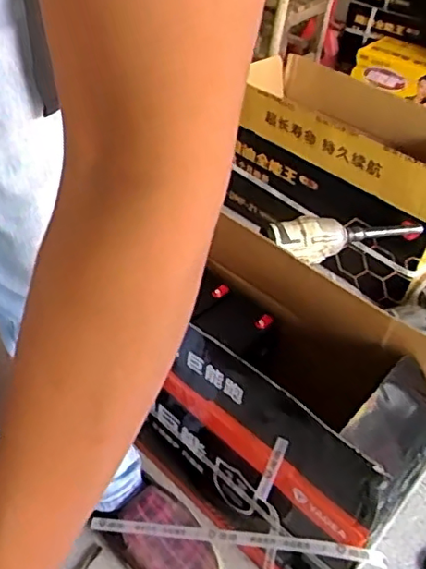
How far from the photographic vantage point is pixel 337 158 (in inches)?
39.55

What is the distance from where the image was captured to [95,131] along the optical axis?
0.167 meters

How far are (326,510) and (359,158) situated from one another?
0.601 metres

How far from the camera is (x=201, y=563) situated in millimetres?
683

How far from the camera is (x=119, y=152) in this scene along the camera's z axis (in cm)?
16.3

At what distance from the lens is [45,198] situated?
433mm

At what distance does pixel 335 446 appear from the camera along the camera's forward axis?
0.523 meters

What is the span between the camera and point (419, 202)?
93.2cm

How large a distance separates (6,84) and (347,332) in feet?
1.549

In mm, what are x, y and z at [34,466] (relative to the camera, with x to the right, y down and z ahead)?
(-58, 60, 192)

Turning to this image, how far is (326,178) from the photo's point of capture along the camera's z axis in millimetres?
1060

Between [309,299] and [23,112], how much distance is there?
0.430 m

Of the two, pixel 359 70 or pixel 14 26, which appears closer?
pixel 14 26

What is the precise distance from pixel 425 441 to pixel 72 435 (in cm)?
51.4

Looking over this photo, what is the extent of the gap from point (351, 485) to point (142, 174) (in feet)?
1.454

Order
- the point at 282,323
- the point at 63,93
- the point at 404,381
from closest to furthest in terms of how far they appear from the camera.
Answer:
1. the point at 63,93
2. the point at 404,381
3. the point at 282,323

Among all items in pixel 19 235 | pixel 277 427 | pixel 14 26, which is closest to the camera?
pixel 14 26

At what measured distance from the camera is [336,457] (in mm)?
528

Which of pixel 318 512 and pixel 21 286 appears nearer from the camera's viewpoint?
pixel 21 286

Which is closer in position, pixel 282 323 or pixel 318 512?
pixel 318 512

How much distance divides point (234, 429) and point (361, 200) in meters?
0.548

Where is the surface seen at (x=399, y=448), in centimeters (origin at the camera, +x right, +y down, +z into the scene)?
(18.6, 16.3, 60.8)

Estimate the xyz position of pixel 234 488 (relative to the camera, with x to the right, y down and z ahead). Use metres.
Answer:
(0.023, 0.226, 0.668)
